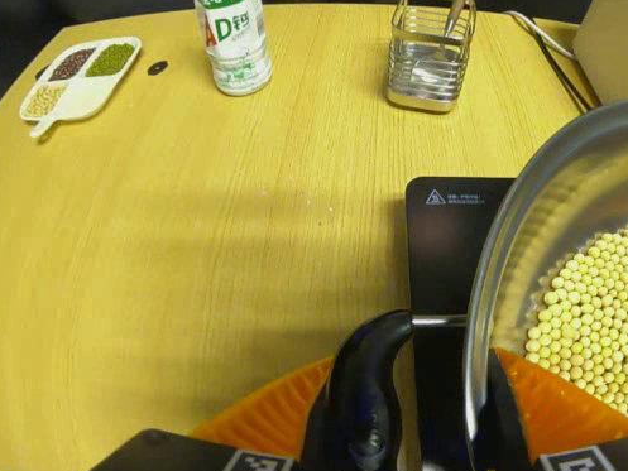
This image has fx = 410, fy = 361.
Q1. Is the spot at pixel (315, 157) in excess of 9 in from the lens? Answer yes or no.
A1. Yes

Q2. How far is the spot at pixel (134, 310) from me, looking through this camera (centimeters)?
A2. Approximately 30.0 cm.

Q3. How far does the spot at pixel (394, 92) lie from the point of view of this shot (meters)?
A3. That's 0.359 m.

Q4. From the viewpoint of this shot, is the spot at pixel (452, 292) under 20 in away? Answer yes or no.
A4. Yes

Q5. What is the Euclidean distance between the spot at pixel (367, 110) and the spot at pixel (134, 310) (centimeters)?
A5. It comes to 29.9 cm.

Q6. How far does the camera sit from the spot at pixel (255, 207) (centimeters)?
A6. Looks like 33.8 cm.

